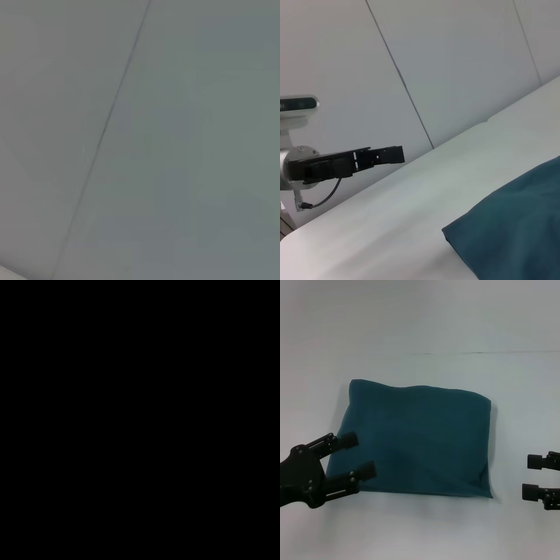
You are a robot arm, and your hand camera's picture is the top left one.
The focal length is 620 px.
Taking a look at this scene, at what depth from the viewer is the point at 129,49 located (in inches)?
42.63

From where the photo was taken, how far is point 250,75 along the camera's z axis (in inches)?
38.28

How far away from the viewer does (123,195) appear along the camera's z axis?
103.6cm

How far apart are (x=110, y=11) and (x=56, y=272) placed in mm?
460

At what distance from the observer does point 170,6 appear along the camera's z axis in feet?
3.483

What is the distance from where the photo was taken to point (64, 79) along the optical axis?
113.4cm

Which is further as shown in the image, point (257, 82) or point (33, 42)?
point (33, 42)

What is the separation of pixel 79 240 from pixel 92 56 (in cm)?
32.1

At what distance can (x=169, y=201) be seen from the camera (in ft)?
3.266

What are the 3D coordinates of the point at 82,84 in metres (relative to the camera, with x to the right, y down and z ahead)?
(-0.100, -0.097, 1.114)

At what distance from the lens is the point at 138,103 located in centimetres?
105.7

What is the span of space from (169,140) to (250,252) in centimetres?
22.7

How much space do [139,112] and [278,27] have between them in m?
0.266

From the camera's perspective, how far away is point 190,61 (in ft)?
3.366

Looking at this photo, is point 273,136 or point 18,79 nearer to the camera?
point 273,136

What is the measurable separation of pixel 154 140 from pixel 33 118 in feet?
0.815

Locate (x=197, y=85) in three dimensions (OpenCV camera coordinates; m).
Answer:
(0.093, -0.088, 1.012)

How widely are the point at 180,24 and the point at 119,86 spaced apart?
0.487 feet

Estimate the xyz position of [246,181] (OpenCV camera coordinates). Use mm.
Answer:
(162, 64, 941)

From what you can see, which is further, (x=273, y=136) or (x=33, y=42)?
(x=33, y=42)

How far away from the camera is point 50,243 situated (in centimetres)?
108.4
